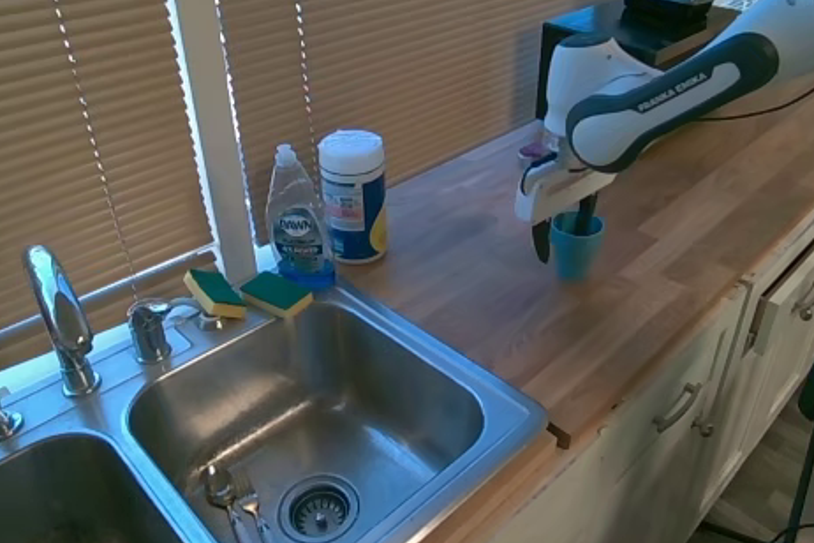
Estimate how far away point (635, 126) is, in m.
0.817
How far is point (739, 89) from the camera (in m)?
0.743
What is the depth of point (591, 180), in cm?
106.4
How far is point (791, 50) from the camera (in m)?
0.719
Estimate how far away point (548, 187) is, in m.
1.007
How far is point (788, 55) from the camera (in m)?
0.722
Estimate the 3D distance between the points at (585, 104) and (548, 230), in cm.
26.1
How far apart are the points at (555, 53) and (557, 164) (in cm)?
15.8
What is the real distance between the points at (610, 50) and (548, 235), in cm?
29.3
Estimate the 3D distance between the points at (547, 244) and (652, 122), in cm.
31.7
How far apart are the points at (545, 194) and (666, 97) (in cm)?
26.0
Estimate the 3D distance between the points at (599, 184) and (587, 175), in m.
0.043
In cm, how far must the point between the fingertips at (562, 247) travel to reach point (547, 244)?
6.6
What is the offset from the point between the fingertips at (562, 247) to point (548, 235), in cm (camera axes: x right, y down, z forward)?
-3.5, -2.1, -6.2
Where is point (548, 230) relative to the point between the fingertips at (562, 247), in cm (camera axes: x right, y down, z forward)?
-3.6, -2.9, -6.8
